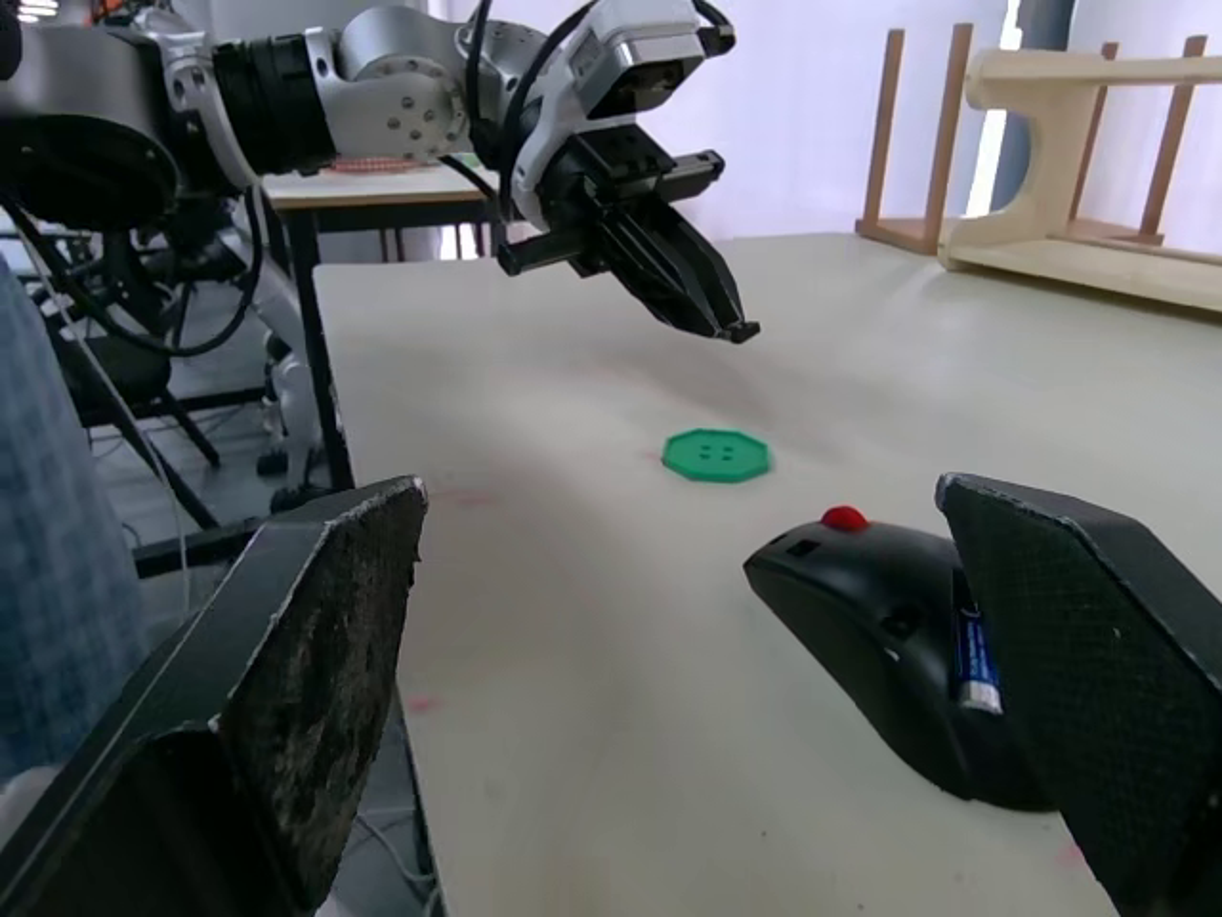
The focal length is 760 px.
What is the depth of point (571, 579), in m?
0.25
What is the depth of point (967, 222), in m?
0.73
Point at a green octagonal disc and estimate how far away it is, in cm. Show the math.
Position in the image: (718, 457)
Edge pixels: (663, 456), (768, 456)
Size in pixels = 768 - 663 = 105 px
True size: about 4.6 cm
Depth = focal length * true size / size in pixels = 760 * 4.6 / 105 = 33.3 cm
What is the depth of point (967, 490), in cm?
9.6
